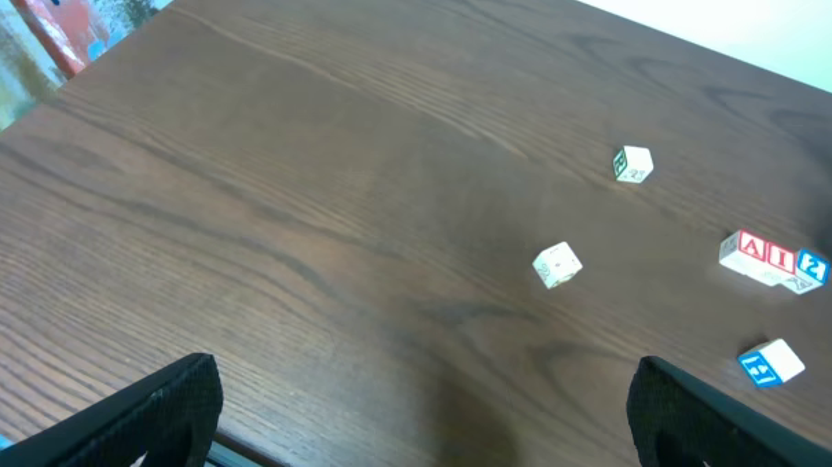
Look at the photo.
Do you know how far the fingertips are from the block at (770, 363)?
44.5 centimetres
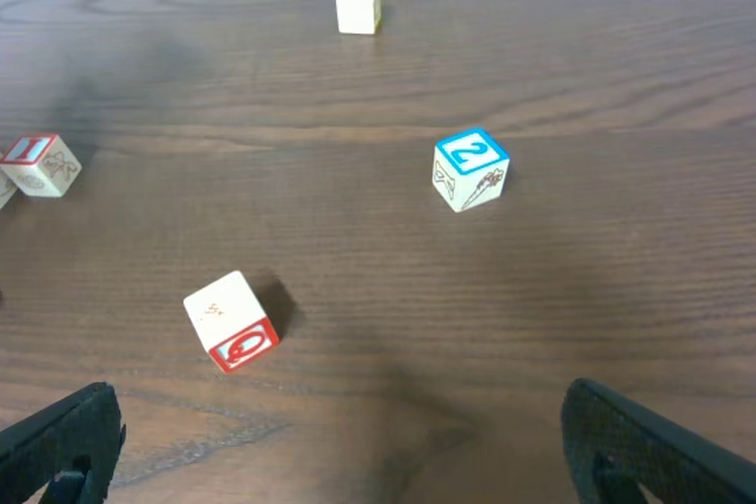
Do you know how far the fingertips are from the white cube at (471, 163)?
17.9 centimetres
